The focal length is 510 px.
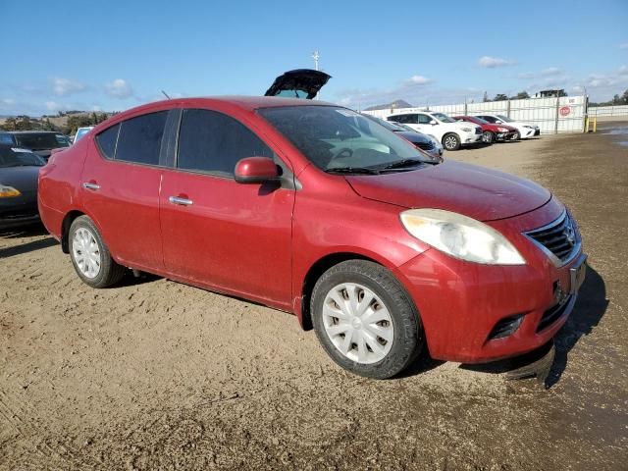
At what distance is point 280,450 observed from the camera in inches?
93.4

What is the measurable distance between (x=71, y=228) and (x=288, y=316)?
2.35 meters

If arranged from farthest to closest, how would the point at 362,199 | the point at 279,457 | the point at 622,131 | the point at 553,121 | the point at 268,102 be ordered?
the point at 553,121, the point at 622,131, the point at 268,102, the point at 362,199, the point at 279,457

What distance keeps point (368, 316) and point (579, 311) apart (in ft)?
6.08

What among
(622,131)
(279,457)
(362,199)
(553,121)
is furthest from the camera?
(553,121)

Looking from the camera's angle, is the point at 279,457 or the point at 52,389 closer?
the point at 279,457

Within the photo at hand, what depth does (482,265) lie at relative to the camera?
2553mm

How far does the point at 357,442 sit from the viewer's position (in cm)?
240

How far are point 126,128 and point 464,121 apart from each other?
23.1 meters

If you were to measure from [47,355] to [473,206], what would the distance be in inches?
115

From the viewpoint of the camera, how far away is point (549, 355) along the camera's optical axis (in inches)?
109

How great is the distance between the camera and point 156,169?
3.92 metres

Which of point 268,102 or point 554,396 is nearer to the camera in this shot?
point 554,396

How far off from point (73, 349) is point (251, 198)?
1637 mm

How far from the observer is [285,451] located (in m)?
2.36

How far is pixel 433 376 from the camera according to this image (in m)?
2.97

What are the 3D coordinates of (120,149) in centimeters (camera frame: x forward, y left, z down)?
(432, 164, -73)

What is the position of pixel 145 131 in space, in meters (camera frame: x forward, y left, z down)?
(4.16, 1.38, -0.85)

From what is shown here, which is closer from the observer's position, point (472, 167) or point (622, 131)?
point (472, 167)

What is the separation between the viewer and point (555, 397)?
106 inches

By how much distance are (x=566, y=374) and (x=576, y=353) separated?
0.98ft

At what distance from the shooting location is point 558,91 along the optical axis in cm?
3381

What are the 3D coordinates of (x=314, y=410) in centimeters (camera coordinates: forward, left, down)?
(267, 0, 92)
